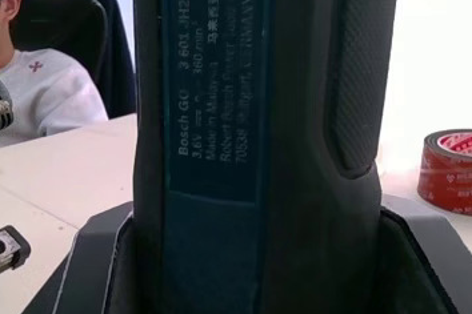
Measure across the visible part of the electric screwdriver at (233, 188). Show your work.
Real size ≈ 3.4 cm
Edges: (134, 188), (379, 188)
Apparent size = 379 - 134 = 245 px
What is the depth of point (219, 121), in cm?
6.5
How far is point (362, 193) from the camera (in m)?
0.07
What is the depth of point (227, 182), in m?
0.07
